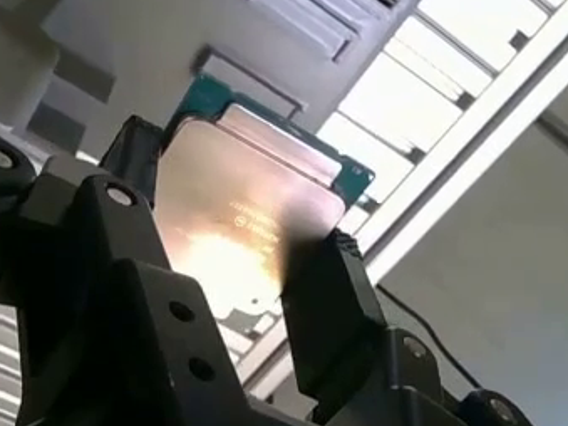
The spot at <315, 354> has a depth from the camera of 14 cm.
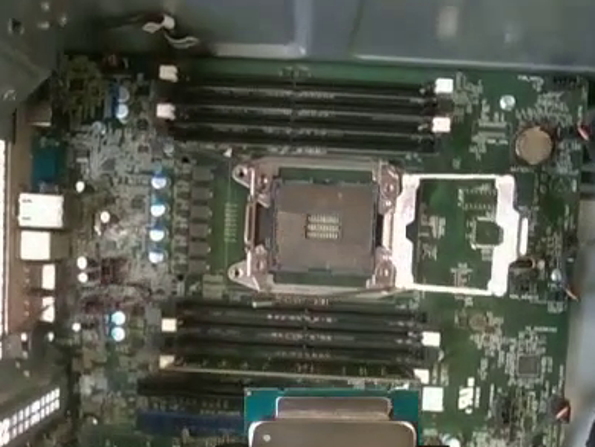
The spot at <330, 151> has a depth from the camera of 34 cm.
